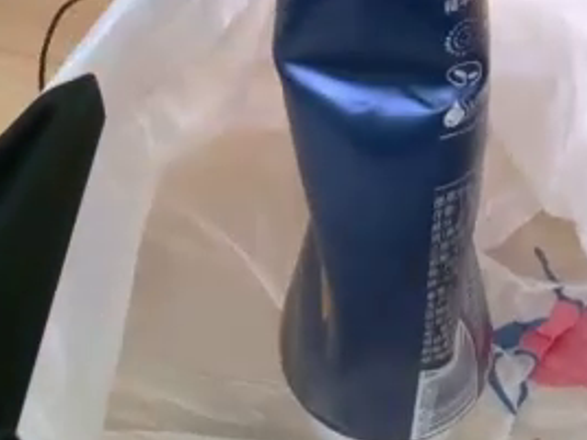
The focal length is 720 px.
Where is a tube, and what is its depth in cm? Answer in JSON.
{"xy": [386, 147], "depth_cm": 11.1}
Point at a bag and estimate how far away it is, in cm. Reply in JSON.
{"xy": [182, 16], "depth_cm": 18.1}
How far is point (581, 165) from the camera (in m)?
0.243
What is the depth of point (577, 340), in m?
0.234
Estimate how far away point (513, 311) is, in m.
0.241
